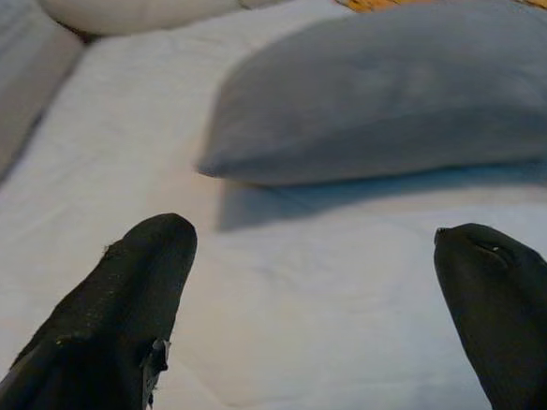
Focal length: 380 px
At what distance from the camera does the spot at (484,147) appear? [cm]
35.1 centimetres
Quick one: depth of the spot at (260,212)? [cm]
41.8 centimetres
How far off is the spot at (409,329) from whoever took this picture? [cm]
30.2 centimetres
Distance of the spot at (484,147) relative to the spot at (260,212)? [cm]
22.6 centimetres
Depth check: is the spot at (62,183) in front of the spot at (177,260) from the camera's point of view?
no
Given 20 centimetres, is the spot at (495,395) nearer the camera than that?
yes
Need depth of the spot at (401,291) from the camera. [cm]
32.3 centimetres
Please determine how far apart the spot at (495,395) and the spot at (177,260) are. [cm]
7.2 centimetres
